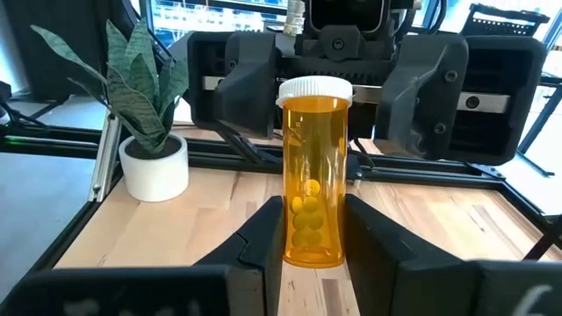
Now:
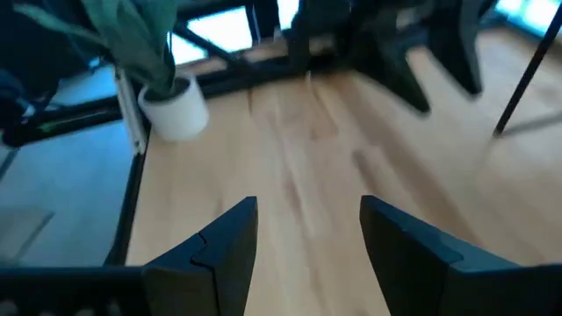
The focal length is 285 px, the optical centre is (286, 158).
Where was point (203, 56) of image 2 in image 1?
hidden
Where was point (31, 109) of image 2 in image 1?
[7, 116]
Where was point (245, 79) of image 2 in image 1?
[238, 158]
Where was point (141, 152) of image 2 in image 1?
[98, 199]
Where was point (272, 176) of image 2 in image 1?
hidden
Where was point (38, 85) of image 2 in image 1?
[47, 94]
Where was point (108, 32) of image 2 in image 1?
[114, 76]
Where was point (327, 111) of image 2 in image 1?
hidden
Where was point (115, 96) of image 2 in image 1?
[100, 134]
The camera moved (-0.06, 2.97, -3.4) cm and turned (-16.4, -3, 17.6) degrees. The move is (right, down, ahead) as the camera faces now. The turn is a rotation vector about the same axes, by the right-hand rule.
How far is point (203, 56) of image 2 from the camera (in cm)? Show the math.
Match in image 1: hidden, so can't triangulate
Depth: about 68.1 cm
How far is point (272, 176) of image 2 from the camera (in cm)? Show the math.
Match in image 1: hidden, so can't triangulate
Depth: about 40.5 cm
